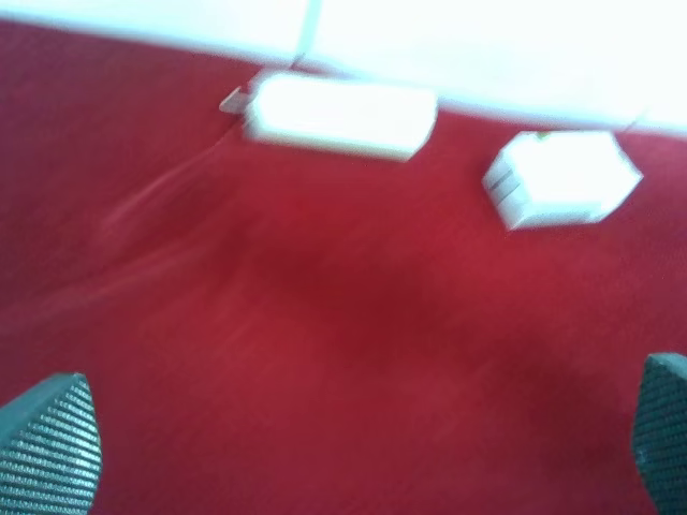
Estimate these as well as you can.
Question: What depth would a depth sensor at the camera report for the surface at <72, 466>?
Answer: Around 11.0 centimeters.

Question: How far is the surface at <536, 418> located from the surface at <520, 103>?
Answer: Around 38.6 centimeters.

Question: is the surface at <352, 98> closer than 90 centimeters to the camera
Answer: Yes.

